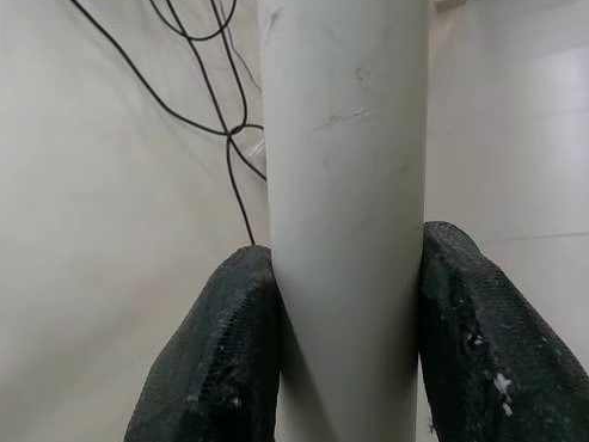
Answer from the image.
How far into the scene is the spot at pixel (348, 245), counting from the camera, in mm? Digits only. 77
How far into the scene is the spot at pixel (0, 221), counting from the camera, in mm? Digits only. 589
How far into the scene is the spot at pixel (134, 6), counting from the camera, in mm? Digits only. 734
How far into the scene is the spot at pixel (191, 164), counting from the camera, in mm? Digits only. 820
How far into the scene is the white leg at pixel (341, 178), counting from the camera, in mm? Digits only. 74
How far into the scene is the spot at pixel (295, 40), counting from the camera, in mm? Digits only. 72
